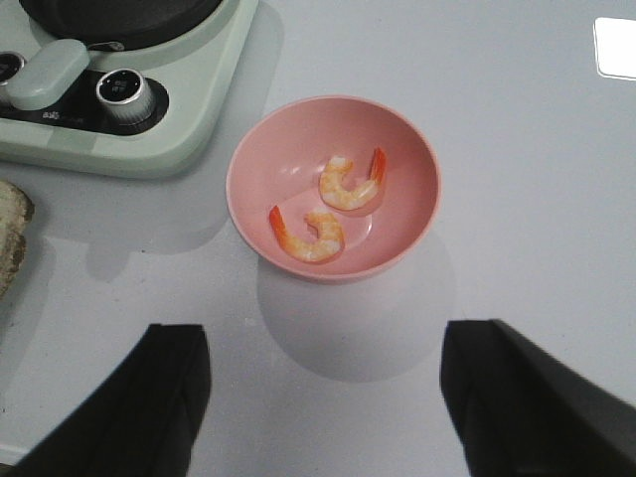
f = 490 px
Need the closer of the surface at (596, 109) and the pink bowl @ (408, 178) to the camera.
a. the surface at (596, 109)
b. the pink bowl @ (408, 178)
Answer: b
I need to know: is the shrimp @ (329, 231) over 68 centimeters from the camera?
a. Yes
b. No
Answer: b
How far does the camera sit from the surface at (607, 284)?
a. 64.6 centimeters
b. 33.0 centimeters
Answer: b
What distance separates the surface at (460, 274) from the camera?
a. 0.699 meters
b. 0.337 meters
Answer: b
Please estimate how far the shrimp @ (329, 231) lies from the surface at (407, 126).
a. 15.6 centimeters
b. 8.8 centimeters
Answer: b
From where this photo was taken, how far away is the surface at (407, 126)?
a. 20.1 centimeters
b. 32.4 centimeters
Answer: b
